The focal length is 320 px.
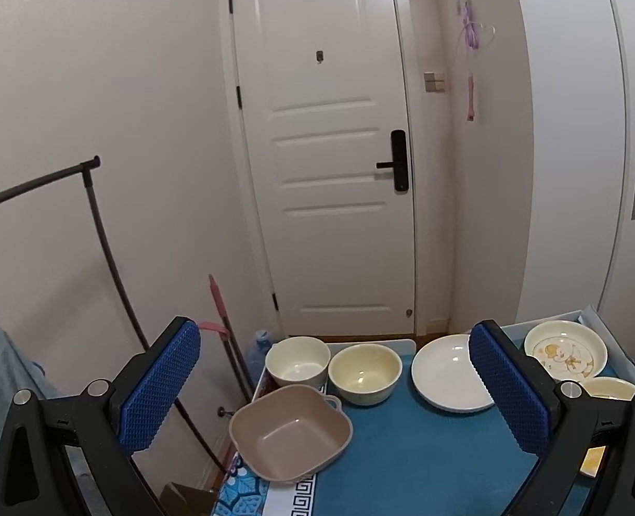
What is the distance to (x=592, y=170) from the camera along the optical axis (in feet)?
1.622

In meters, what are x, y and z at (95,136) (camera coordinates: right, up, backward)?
(-0.517, 0.265, -0.569)

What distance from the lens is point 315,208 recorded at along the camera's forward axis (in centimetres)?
137.8

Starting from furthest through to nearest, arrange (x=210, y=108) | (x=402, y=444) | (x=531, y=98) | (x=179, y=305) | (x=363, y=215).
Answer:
(x=363, y=215), (x=210, y=108), (x=179, y=305), (x=531, y=98), (x=402, y=444)

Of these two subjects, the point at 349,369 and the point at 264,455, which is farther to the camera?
the point at 349,369

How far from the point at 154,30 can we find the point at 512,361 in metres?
1.082

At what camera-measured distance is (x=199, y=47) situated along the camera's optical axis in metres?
0.945

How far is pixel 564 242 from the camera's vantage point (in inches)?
22.77

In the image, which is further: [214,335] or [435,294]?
[435,294]

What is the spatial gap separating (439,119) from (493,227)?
56.8cm

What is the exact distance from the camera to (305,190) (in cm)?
135.1

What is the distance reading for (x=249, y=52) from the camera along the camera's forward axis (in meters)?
1.113

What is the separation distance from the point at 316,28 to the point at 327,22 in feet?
0.172

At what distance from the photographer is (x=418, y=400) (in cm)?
43.9

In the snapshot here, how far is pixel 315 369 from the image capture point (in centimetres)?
52.5

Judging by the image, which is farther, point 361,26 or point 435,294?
point 435,294

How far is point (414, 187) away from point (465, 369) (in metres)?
0.954

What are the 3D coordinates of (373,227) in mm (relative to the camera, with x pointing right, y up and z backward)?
(244, 132, -1378)

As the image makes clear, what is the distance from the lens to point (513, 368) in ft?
0.250

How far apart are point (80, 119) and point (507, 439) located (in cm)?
97.0

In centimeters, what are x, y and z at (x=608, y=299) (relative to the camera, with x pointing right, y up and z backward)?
(79.6, -13.5, -60.8)

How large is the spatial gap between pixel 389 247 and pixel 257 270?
63.1 centimetres

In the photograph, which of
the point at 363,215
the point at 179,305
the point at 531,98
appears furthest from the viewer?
the point at 363,215
